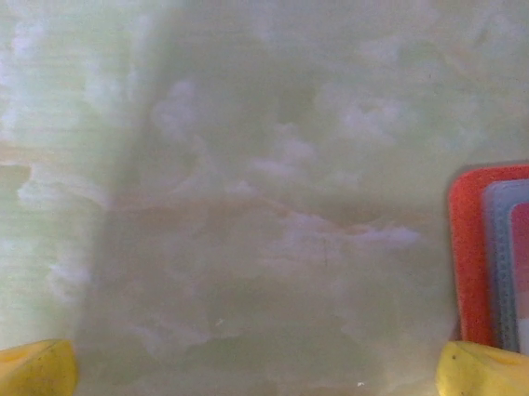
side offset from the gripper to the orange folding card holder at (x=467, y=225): 5.4 centimetres to the right
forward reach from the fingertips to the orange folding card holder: 1.4 centimetres
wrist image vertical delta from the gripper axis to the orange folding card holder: 2.6 centimetres up
